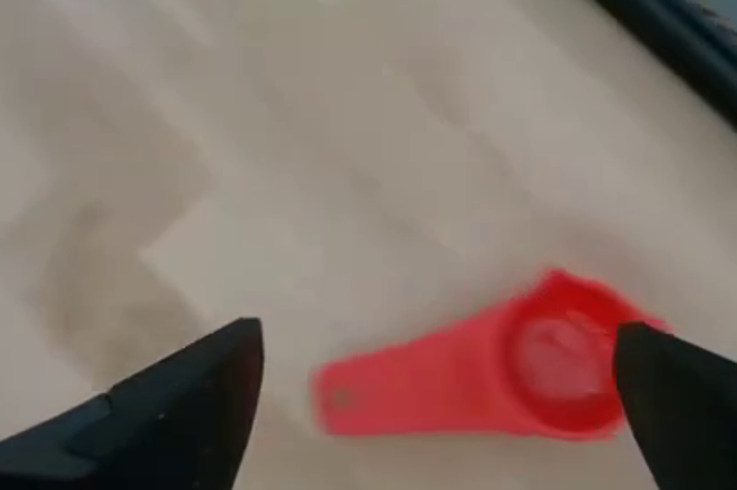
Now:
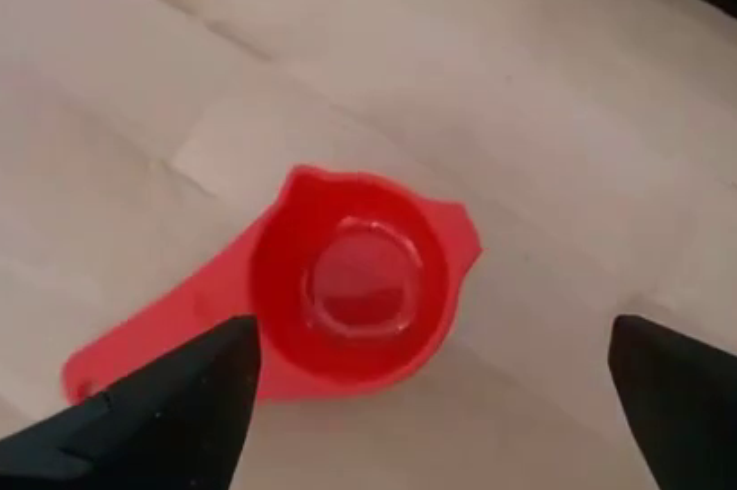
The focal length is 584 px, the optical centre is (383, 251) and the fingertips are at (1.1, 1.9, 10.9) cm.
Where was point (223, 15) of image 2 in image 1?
[481, 129]
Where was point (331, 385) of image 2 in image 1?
[546, 429]
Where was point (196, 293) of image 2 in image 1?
[454, 343]
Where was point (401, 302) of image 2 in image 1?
[595, 381]
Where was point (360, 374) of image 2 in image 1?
[564, 426]
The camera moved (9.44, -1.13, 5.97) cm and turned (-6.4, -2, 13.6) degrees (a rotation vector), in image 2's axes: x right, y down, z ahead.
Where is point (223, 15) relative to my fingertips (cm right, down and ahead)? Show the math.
In image 1: (481, 129)
Lens distortion: small
Without the rotation = (481, 129) rotated by (6.4, 2, -13.6) degrees = (465, 36)
Disparity in x = 465 − 223 = 242 px
Pixels from centre = 465 − 383 = 82 px
Depth = (focal length × move right − pixels from centre × move ahead) / disparity = (584 × 9.44 − 82 × 5.97) / 242 = (5512.96 − 489.54) / 242 = 5023.42 / 242 = 20.8 cm
Right of the camera = (x − centre x) × depth / focal length = (223 − 383) × 20.8 / 584 = -5.7 cm
Down from the camera = (y − centre y) × depth / focal length = (15 − 251) × 20.8 / 584 = -8.4 cm
From the fingertips = (right, down, depth) − fingertips = (-5.7, -8.4, 20.8) − (1.1, 1.9, 10.9) = (-6.8, -10.3, 9.9) cm
Between the fingers? no
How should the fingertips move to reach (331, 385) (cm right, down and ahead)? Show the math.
In image 1: (546, 429)
Lens distortion: small
Without the rotation = (546, 429) rotated by (6.4, 2, -13.6) degrees = (593, 317)
Disparity in x = 593 − 331 = 262 px
Pixels from centre = 593 − 383 = 210 px
Depth = (focal length × move right − pixels from centre × move ahead) / disparity = (584 × 9.44 − 210 × 5.97) / 262 = (5512.96 − 1253.7) / 262 = 4259.26 / 262 = 16.3 cm
Right of the camera = (x − centre x) × depth / focal length = (331 − 383) × 16.3 / 584 = -1.5 cm
Down from the camera = (y − centre y) × depth / focal length = (385 − 251) × 16.3 / 584 = 3.7 cm
From the fingertips = (right, down, depth) − fingertips = (-1.5, 3.7, 16.3) − (1.1, 1.9, 10.9) = (-2.6, 1.8, 5.4) cm
Between the fingers? no
